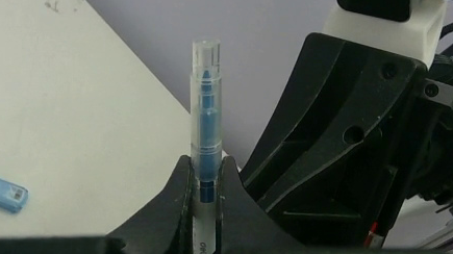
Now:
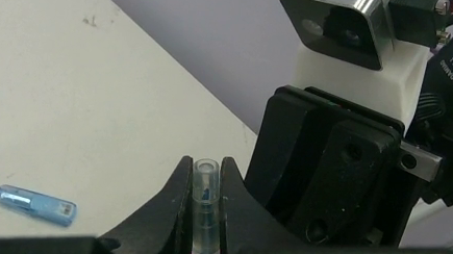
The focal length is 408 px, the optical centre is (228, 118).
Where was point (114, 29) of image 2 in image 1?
[77, 17]
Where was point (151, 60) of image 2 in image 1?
[114, 54]
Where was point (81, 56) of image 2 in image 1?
[41, 39]
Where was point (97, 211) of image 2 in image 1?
[50, 200]
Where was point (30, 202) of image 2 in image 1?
out of view
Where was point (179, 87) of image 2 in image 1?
[141, 84]
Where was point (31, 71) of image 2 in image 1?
out of view
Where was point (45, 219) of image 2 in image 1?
out of view
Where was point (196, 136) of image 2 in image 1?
[156, 134]
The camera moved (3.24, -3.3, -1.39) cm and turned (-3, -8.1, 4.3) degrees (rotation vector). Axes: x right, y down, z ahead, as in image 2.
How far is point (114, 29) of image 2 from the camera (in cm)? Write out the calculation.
Match in image 1: (77, 17)
Lens distortion: small
With the camera's turn undone = (77, 17) rotated by (3, 8.1, -4.3) degrees = (131, 8)
Disparity in y = 8 − 29 = -21 px
Pixels from centre = 8 − 118 = -110 px
Depth = (focal length × move down − pixels from centre × move ahead) ÷ disparity = (408 × (-3.3) − (-110) × (-1.39)) ÷ (-21) = (-1346.4 − 152.9) ÷ (-21) = -1499.3 ÷ (-21) = 71.4 cm
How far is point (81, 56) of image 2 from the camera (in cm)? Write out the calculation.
Match in image 1: (41, 39)
Lens distortion: small
With the camera's turn undone = (41, 39) rotated by (3, 8.1, -4.3) degrees = (100, 33)
Disparity in y = 33 − 56 = -23 px
Pixels from centre = 33 − 118 = -85 px
Depth = (focal length × move down − pixels from centre × move ahead) ÷ disparity = (408 × (-3.3) − (-85) × (-1.39)) ÷ (-23) = (-1346.4 − 118.15) ÷ (-23) = -1464.55 ÷ (-23) = 63.7 cm
